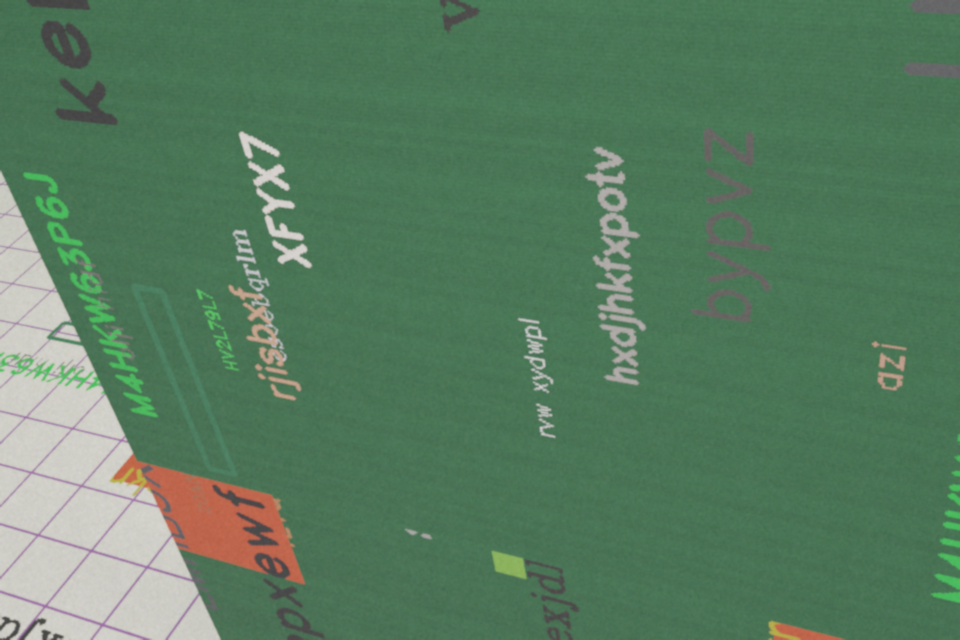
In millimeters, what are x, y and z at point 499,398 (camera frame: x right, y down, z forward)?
(4, 15, 211)

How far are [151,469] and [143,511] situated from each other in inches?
5.34

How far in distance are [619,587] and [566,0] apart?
12.7cm

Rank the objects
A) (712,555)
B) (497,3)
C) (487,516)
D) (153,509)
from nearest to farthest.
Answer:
(497,3) < (712,555) < (487,516) < (153,509)

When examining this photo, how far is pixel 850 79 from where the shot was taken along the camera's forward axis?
14.5 cm

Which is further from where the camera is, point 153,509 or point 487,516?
point 153,509

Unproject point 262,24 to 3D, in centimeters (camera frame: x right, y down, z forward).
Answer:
(-3.4, -4.6, 17.8)

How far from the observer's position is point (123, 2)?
0.19 m

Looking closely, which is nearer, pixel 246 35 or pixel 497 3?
pixel 497 3

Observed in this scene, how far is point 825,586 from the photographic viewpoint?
207 mm

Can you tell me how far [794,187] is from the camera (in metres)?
0.16

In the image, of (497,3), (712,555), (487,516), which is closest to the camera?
(497,3)

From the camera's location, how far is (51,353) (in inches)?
19.19

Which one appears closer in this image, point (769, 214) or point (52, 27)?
point (769, 214)

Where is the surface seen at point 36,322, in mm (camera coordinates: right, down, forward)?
(-198, 1, 507)

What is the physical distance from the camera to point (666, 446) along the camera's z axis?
0.20 m

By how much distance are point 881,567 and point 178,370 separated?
0.486 feet

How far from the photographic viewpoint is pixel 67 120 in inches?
8.29

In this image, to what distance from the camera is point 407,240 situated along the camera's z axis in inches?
7.66

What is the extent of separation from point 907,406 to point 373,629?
0.16 meters

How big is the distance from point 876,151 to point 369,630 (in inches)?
7.42

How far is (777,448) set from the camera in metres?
0.19
